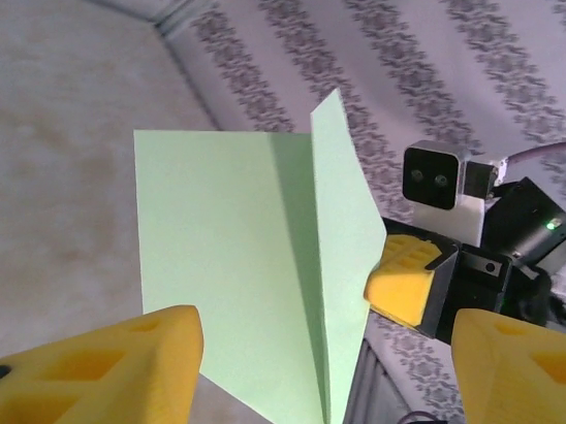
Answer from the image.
1. Distance from the end of the fingers to the paper near (262, 232), please. Use cm.
10.6 centimeters
